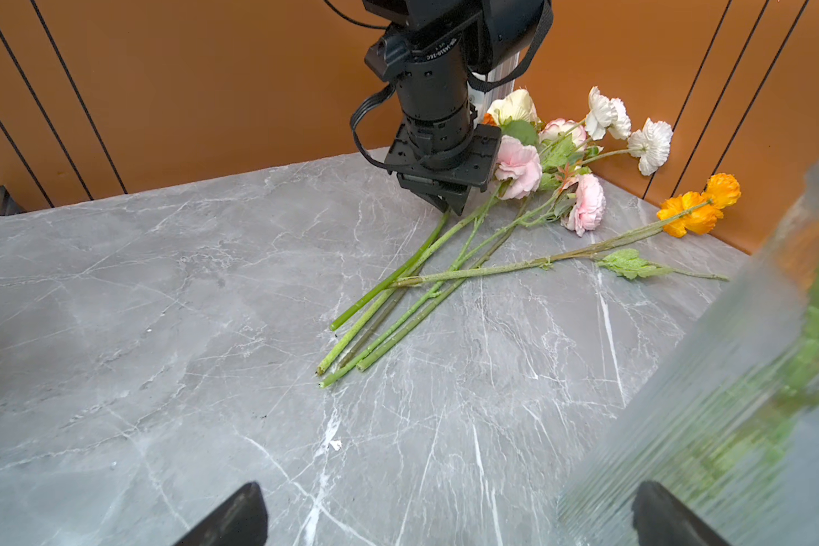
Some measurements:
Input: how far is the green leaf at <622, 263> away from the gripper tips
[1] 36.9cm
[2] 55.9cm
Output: 1
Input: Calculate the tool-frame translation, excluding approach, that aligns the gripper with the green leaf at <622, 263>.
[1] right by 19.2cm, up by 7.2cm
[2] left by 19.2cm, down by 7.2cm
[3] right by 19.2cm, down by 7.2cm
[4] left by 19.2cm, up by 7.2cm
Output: 3
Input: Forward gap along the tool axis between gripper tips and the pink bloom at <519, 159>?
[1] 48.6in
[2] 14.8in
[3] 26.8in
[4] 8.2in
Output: 2
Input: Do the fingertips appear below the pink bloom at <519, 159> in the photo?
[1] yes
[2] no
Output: 1
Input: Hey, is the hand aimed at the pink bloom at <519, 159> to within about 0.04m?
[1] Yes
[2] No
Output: 2
